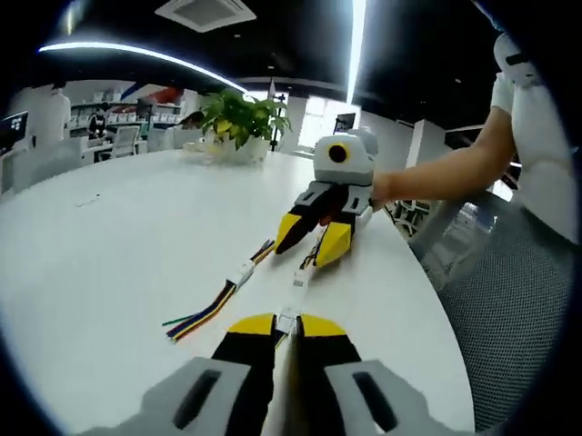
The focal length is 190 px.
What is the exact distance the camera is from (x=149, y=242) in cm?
17.3

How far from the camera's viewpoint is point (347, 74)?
11.471 ft

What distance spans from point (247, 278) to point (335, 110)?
6155mm

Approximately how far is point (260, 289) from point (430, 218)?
1.105 ft

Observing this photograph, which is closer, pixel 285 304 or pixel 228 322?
pixel 228 322

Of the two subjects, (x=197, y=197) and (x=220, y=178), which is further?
(x=220, y=178)

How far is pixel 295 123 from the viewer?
5383 millimetres

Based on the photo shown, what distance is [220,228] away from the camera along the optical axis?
23.8cm

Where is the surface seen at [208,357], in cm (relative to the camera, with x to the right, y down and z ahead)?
(-4.9, 8.0, 8.9)

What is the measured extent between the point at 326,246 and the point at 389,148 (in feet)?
19.67

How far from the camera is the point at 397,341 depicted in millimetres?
119

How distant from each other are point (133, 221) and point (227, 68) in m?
6.01

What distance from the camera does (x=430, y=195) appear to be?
0.863ft

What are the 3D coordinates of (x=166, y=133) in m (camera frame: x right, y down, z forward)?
(-1.082, -0.825, 1.307)

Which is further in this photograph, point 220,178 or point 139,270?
point 220,178

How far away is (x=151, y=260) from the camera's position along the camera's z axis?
151 mm

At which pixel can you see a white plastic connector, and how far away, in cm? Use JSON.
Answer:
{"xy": [287, 320], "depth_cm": 12.7}

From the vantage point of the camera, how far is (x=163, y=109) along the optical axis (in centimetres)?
411.8
